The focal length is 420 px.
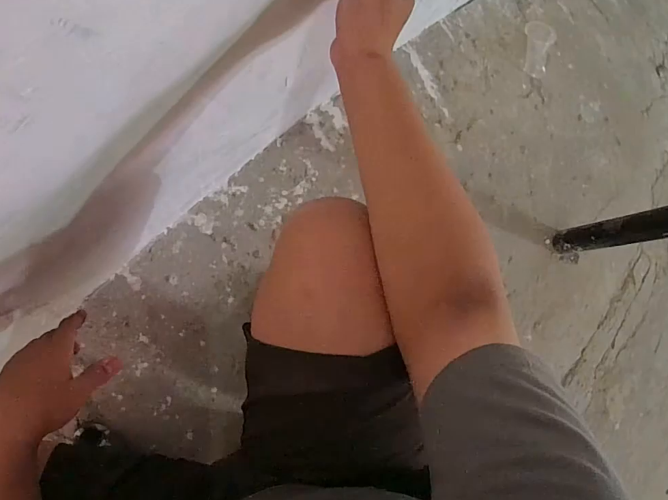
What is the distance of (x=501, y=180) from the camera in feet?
2.937

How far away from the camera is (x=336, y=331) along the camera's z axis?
0.327m

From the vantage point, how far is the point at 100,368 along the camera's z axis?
32.9 cm

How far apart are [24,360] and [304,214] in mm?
280

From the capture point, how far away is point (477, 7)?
36.25 inches

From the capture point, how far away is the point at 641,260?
98.5 cm

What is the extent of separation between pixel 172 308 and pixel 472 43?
918mm

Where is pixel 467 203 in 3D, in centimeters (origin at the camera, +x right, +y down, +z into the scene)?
(10.2, -3.5, 30.8)

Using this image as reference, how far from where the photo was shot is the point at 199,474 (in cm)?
44.6

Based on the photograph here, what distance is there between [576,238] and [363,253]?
70.9cm

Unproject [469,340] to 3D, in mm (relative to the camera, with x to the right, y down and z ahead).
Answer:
(96, 61, 280)

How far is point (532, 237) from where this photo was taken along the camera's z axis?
0.896 metres

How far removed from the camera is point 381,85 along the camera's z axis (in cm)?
31.3

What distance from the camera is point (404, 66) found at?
85.0cm

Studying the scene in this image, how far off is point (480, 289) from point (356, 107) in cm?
16.9

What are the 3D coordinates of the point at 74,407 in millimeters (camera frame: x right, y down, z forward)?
(-222, 141, 299)

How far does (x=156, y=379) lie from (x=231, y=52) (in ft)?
1.847

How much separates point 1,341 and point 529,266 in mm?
999
